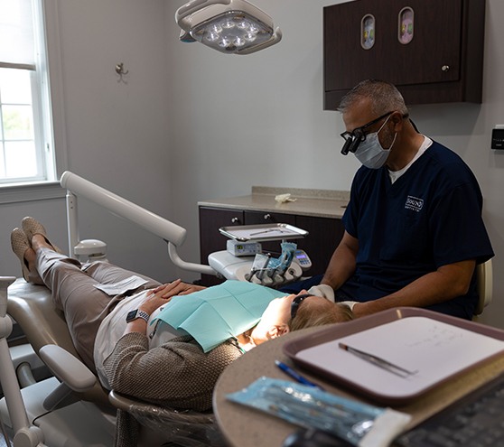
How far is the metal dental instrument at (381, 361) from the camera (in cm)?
68.9
